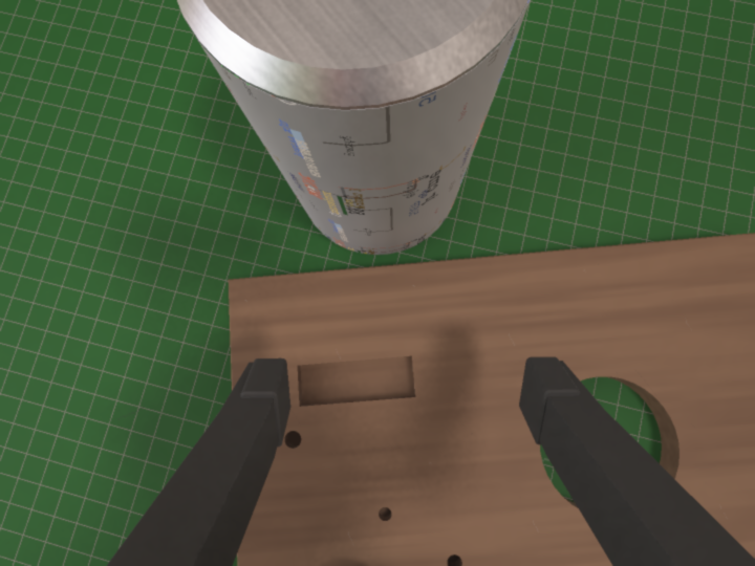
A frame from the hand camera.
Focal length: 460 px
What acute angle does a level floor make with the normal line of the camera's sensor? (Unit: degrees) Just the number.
81
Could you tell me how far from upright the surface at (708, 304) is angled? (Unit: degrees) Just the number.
90
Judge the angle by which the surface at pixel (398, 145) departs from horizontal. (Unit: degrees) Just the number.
90
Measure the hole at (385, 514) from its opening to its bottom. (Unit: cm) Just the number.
0.5
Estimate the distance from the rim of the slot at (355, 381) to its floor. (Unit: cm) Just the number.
0.6
